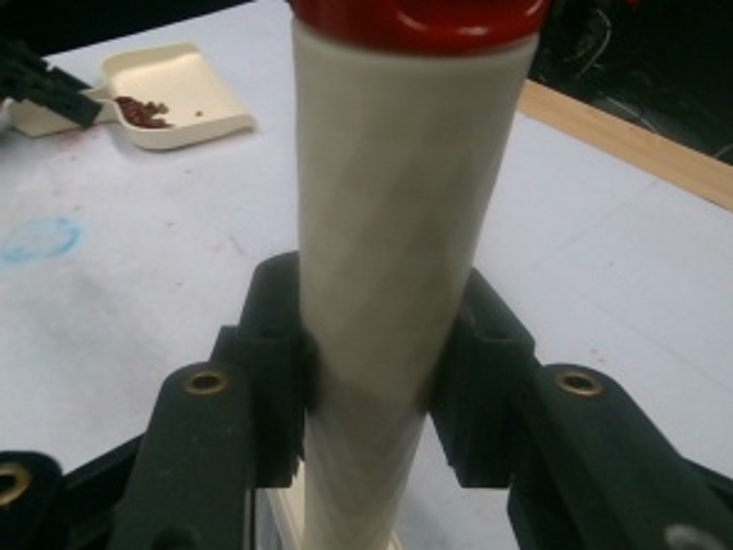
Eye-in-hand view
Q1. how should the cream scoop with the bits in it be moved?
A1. Keep it level so nothing spills

Q2. Identify the one closer to the camera: the surface at (595,412) or the surface at (3,293). Use a full sentence.
A2. Checking the surface at (595,412) against the surface at (3,293), the one with less depth is the surface at (595,412).

Q3. Seen from the camera, which is farther off, the point at (167,95) or the surface at (516,286)? Use a full sentence.
A3. For the point at (167,95) versus the surface at (516,286), the deeper object is the point at (167,95).

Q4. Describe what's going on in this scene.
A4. Dark gripper jaws are clamped around a thick off-white cylinder with a red top, over a pale, marked work surface. At the upper left, another dark gripper is at a cream dustpan holding a small pile of reddish-brown bits. A wooden edge runs along the right side, with a dark background and some cables beyond it.

Q5. How far is the point at (167,95) located from the surface at (602,301)? Use a full sentence.
A5. The direct distance between the point at (167,95) and the surface at (602,301) works out to 400 millimeters.

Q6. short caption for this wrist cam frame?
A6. Gripper holding a white, red-topped handle

